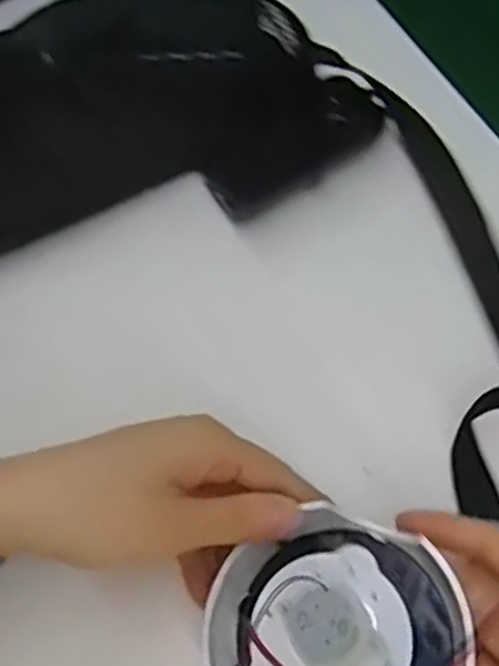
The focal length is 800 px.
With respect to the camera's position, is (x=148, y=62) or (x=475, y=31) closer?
(x=148, y=62)

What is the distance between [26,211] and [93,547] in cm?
21.9

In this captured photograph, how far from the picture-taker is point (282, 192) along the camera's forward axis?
0.46 m

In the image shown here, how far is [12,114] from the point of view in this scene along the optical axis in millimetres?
439

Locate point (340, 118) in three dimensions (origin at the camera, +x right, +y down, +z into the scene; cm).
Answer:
(5.4, -12.6, 47.0)

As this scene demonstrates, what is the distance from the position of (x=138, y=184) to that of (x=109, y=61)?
7.0 centimetres

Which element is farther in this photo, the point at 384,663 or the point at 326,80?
the point at 326,80

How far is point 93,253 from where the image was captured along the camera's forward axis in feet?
1.51

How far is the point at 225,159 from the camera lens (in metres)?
0.47

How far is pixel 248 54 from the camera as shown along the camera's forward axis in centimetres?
47.7

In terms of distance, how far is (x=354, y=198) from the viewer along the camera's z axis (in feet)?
1.49

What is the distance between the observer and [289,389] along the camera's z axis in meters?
0.47

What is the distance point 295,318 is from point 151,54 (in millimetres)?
171

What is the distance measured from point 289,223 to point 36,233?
14.8 cm

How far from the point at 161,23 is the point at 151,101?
4.3cm

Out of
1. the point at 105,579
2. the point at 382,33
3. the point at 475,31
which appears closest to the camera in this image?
the point at 105,579

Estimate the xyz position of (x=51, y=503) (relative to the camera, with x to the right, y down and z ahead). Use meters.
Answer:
(-0.078, 0.067, 0.314)

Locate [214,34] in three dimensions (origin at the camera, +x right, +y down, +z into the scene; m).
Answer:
(-0.020, -0.174, 0.468)

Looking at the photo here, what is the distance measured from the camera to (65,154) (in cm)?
45.5

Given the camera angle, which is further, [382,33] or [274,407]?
[382,33]

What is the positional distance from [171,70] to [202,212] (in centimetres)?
8.5

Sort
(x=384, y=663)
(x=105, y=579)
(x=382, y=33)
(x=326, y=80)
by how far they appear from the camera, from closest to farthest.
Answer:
(x=384, y=663) → (x=105, y=579) → (x=326, y=80) → (x=382, y=33)

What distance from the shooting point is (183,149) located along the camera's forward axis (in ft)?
1.55
